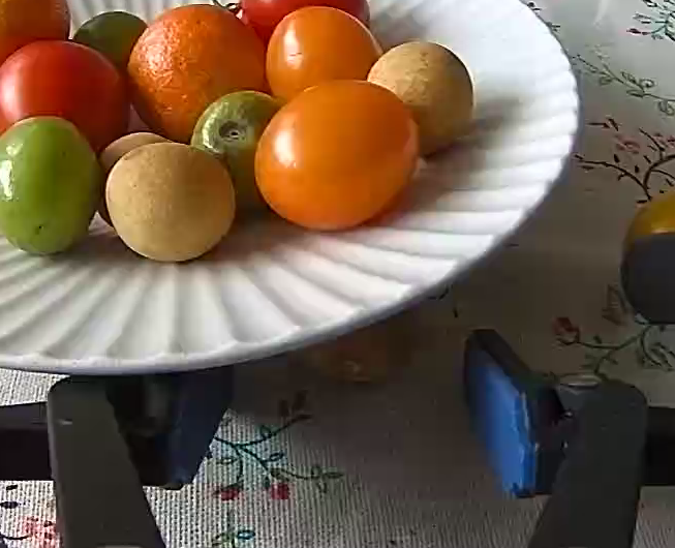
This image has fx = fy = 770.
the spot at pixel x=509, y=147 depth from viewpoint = 6.6 inches.
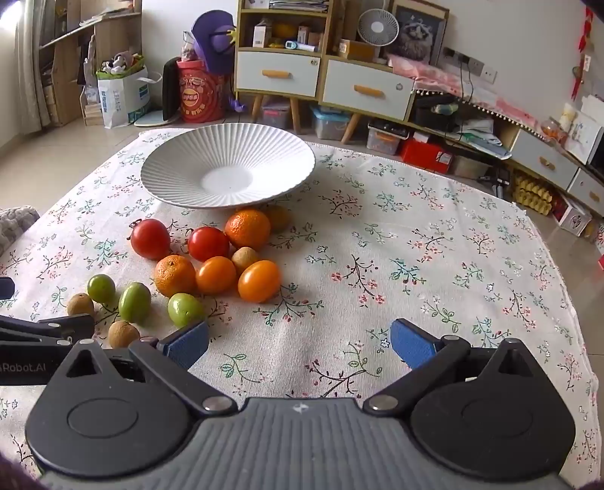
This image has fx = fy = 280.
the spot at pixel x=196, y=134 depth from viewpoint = 14.0 inches.
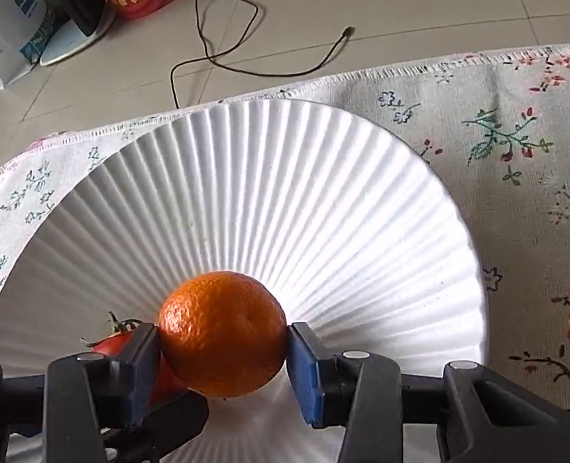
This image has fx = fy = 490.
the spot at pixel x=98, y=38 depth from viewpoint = 46.3 inches.
